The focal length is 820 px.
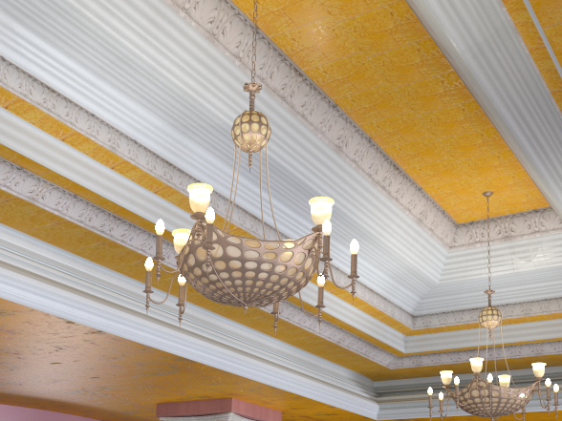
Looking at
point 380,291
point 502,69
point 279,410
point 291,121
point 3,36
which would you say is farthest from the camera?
point 279,410

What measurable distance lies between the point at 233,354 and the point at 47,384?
7.15 ft

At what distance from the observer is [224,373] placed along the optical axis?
7.37 m

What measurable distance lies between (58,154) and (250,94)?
141 cm

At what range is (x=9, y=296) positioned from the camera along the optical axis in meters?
5.24

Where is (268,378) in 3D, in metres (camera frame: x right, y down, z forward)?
(-0.12, 1.60, 7.77)

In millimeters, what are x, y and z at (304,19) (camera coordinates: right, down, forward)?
(133, -1145, 5482)

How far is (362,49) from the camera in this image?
577 cm

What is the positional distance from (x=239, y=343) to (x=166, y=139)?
105 inches

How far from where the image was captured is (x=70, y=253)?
6.06 meters

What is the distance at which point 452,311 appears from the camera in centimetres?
904

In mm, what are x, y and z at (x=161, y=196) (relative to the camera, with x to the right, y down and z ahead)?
(-836, -95, 5818)

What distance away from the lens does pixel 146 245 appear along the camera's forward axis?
6014 mm

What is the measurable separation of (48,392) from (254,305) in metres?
5.35

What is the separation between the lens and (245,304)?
3.93 meters

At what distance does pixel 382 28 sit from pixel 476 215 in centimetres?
326

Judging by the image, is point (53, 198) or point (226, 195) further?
point (226, 195)

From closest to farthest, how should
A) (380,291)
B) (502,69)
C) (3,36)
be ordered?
(3,36) < (502,69) < (380,291)

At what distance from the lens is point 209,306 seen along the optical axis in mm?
7325

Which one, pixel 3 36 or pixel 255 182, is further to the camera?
pixel 255 182

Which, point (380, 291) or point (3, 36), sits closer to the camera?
point (3, 36)

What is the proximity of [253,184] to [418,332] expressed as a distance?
12.0 feet

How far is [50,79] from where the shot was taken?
4.88 meters
